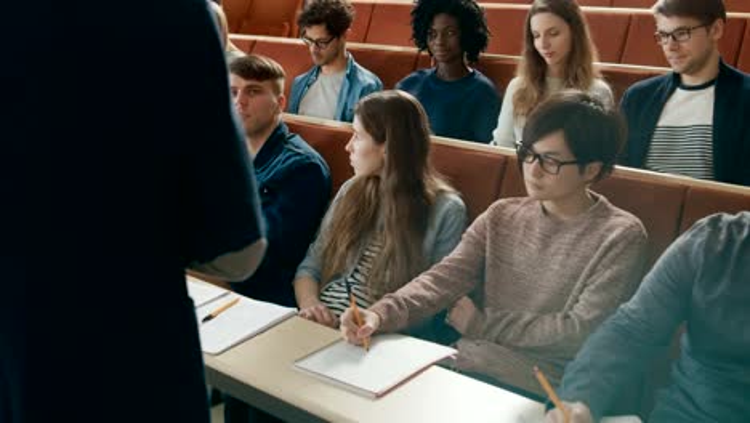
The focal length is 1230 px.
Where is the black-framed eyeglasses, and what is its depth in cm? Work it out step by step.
Position in the image: (542, 159)
Edges: (516, 151), (576, 164)
Apparent span = √((576 − 516)² + (164 − 151)²) = 61 px
True span ≈ 12.9 cm
Depth = focal length × true span / apparent span = 1230 × 12.9 / 61 = 260.1 cm
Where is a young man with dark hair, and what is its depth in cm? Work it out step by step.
Position in the image: (278, 177)
Edges: (262, 58), (294, 305)
Apparent span = √((294 − 262)² + (305 − 58)²) = 249 px
True span ≈ 63.4 cm
Depth = focal length × true span / apparent span = 1230 × 63.4 / 249 = 313.2 cm
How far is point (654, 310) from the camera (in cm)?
233.4
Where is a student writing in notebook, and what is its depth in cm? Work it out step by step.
Position in the image: (531, 255)
Edges: (457, 367), (620, 120)
Apparent span = √((620 − 457)² + (367 − 120)²) = 296 px
True span ≈ 63.0 cm
Depth = focal length × true span / apparent span = 1230 × 63.0 / 296 = 261.8 cm
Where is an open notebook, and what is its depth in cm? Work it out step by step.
Position in the image: (374, 362)
Edges: (295, 367), (455, 351)
Apparent span = √((455 − 295)² + (367 − 351)²) = 161 px
True span ≈ 30.9 cm
Depth = focal length × true span / apparent span = 1230 × 30.9 / 161 = 236.1 cm
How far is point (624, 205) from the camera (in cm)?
268.0
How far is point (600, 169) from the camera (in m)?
2.632
